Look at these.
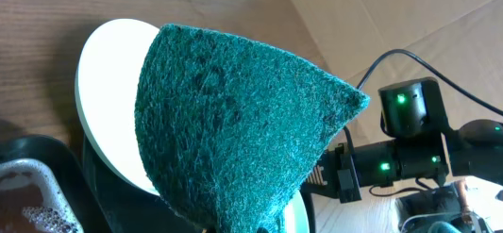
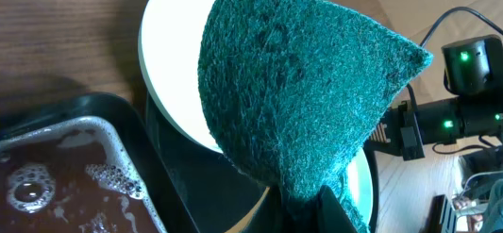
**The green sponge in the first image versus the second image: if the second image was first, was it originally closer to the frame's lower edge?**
no

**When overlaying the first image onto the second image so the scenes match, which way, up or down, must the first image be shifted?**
up

